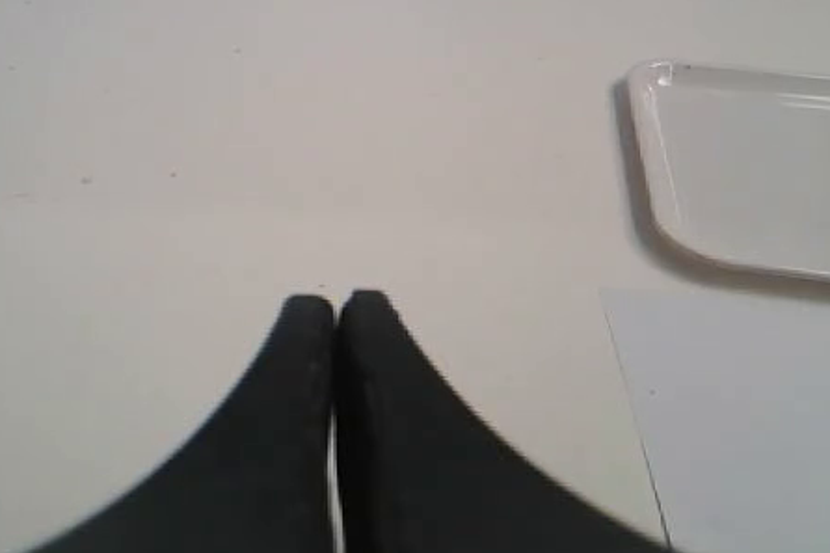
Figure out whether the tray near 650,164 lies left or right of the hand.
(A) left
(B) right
(B)
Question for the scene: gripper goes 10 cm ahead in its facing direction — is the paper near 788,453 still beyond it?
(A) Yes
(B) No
(A)
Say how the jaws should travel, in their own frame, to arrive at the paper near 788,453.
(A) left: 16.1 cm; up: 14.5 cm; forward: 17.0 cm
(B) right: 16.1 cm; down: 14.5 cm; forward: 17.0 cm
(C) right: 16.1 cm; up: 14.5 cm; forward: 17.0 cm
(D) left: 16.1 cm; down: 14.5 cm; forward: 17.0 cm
(B)
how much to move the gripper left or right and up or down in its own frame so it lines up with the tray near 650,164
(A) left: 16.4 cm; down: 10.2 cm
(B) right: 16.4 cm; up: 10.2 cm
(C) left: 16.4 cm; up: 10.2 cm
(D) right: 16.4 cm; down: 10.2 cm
(D)
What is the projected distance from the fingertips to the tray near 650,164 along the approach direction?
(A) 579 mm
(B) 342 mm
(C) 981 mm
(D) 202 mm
(B)
